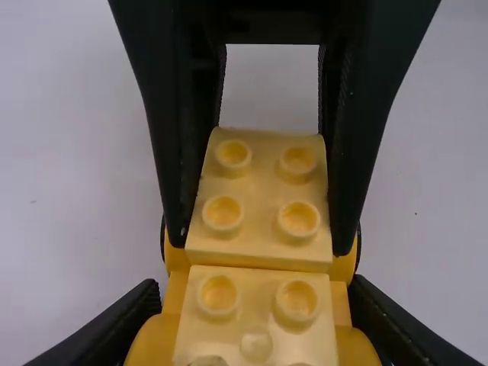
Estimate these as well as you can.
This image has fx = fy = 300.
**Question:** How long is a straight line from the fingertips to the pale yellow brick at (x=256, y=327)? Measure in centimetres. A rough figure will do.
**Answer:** 4 centimeters.

